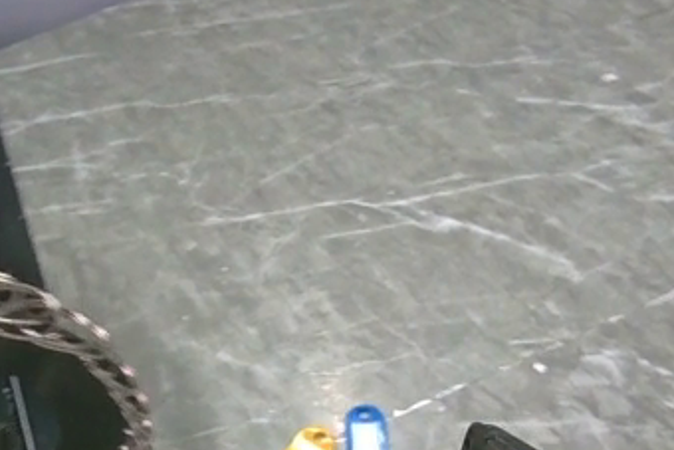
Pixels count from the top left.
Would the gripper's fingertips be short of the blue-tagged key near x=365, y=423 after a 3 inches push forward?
yep
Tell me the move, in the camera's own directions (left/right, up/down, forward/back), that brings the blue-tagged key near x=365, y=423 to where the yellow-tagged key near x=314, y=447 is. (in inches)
1.1 inches to the left / 0.5 inches down / 0.2 inches back
